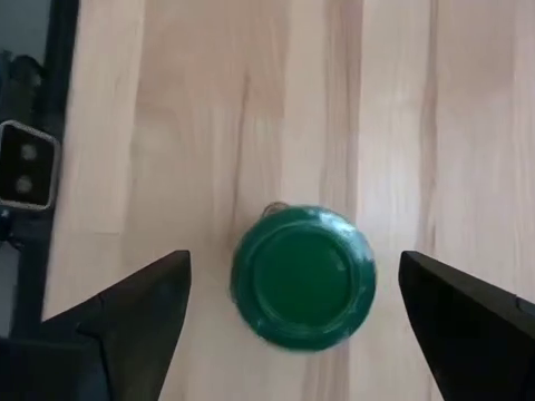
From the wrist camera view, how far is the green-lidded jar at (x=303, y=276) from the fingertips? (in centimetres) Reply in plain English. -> From the fingertips, the distance to the green-lidded jar at (x=303, y=276) comes to 0.5 cm.
